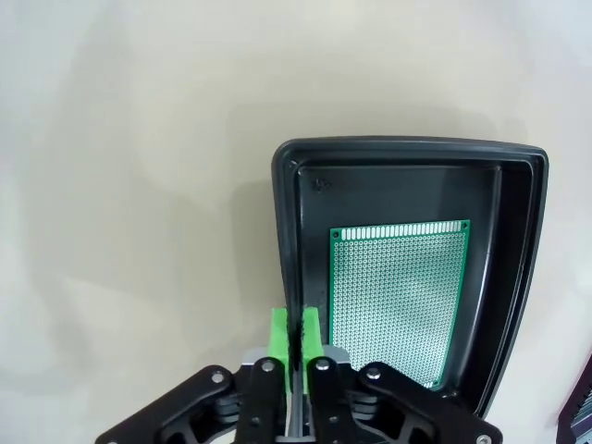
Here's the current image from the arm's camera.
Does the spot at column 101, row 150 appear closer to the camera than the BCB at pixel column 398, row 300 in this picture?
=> Yep.
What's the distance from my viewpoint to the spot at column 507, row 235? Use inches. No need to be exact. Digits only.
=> 6
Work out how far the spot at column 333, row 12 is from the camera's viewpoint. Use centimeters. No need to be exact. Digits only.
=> 13
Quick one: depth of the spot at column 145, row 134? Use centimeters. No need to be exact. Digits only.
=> 14
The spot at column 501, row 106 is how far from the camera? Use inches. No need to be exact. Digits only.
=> 6
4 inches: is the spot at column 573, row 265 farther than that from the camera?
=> Yep.
